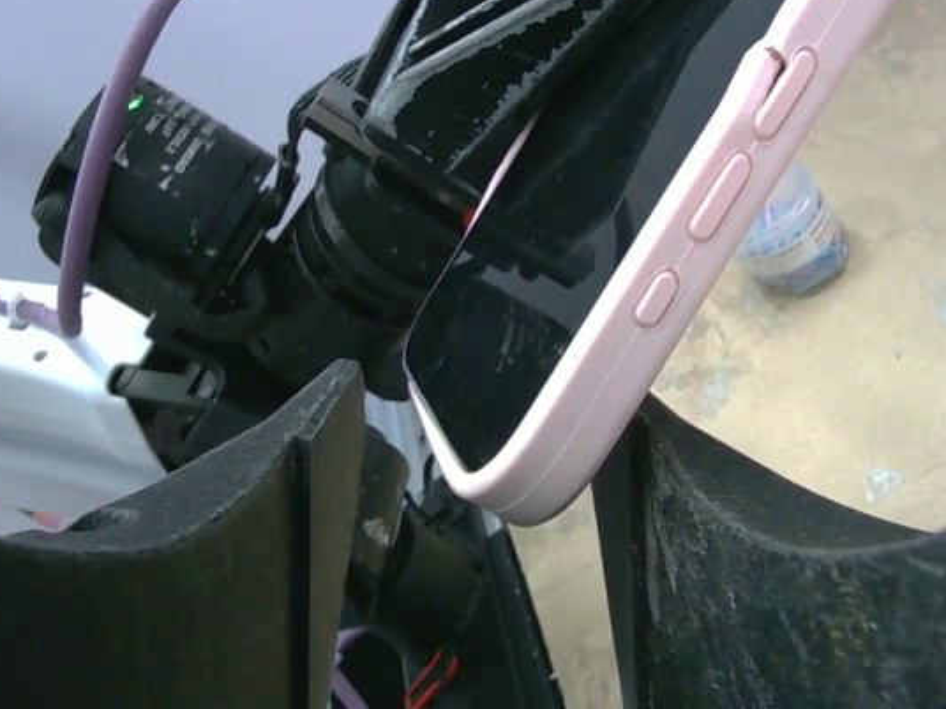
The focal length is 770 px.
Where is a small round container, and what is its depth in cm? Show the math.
Location: (793, 251)
Opposite edges: (771, 288), (825, 204)
Size in the image = sqrt((825 - 771)^2 + (288 - 204)^2) = 100 px
Real size: about 5.3 cm
Depth = focal length * real size / size in the image = 770 * 5.3 / 100 = 40.8 cm
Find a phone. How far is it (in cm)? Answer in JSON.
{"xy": [630, 189], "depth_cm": 10.5}
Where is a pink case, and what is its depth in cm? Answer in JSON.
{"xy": [532, 478], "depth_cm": 9.8}
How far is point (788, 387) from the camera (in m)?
0.394
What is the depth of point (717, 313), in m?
0.464
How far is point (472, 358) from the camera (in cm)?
12.1
